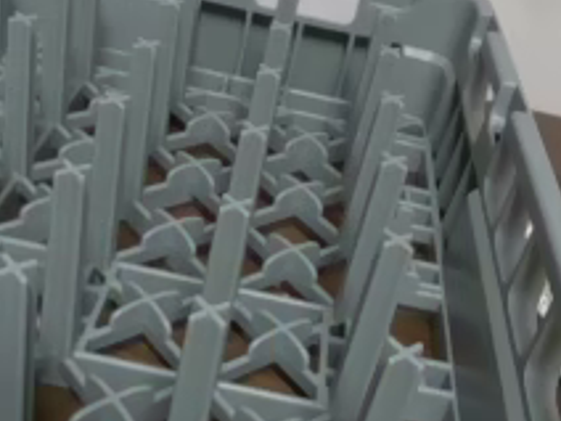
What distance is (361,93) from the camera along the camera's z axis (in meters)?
0.486

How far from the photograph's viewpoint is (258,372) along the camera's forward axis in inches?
12.57

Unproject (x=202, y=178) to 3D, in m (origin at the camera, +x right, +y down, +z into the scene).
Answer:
(-0.037, -0.015, 0.409)

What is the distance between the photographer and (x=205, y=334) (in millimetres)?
203

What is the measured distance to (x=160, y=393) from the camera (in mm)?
278

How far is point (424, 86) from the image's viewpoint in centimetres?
47.9

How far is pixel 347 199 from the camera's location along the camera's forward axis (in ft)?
1.474

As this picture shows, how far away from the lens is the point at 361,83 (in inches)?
19.21

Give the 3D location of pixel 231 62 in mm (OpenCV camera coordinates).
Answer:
(-28, -84, 485)

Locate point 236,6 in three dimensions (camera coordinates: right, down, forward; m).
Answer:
(-0.025, -0.114, 0.478)

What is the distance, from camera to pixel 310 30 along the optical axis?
485 millimetres

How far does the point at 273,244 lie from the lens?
380 millimetres
